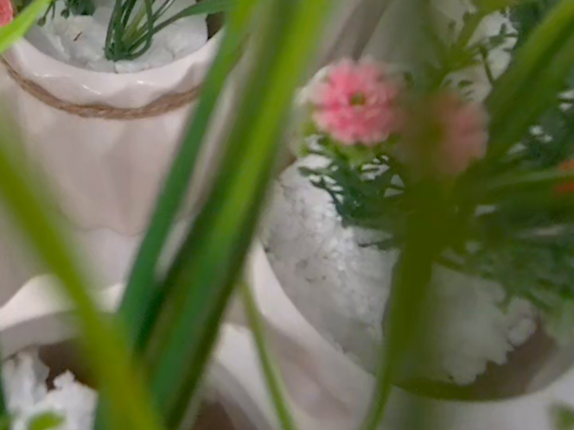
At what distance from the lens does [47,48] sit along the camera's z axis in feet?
0.491

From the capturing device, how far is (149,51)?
15.6 cm

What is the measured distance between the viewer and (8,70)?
0.491ft

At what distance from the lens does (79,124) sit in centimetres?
15.7

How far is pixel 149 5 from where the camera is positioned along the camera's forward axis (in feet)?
0.470

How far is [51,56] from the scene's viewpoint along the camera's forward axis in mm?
149
